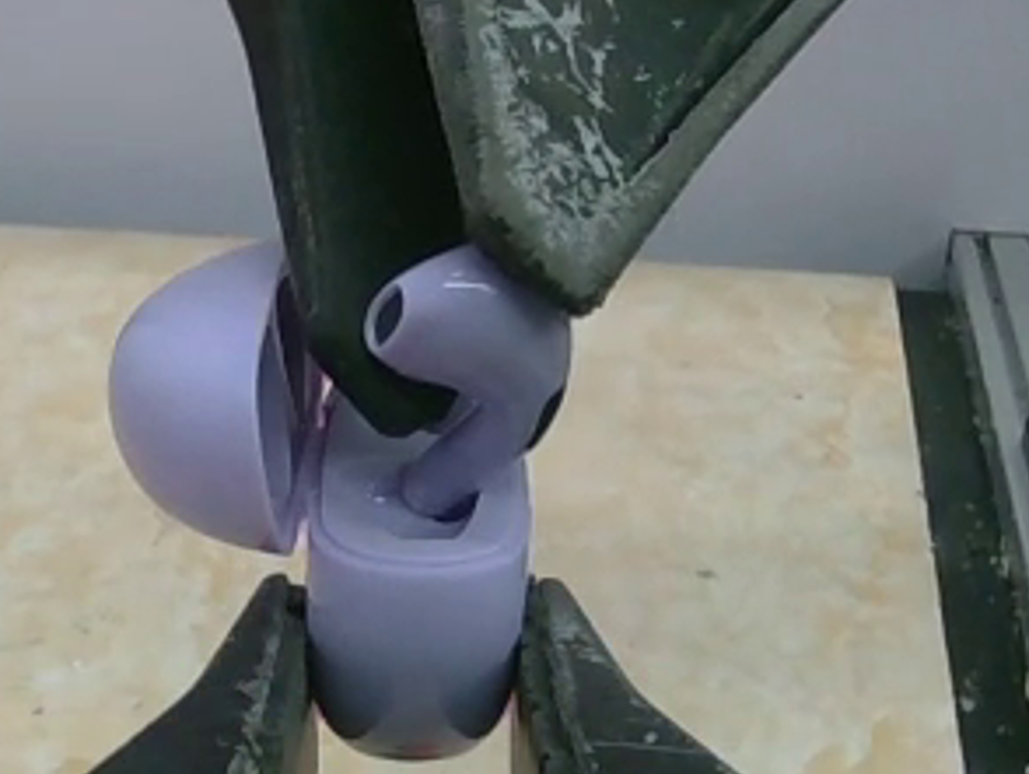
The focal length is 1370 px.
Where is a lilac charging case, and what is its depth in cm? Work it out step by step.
Pixel: (236, 436)
Endpoints: (177, 279), (507, 697)
Span in pixels = sqrt((507 - 177)^2 + (697 - 279)^2) = 533 px
True span: about 4.9 cm
Depth = focal length * true span / span in pixels = 1370 * 4.9 / 533 = 12.6 cm
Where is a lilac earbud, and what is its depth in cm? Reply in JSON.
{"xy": [453, 323], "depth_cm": 10.4}
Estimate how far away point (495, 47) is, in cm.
10.5
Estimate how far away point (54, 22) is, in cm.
83.2
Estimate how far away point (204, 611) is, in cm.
51.4
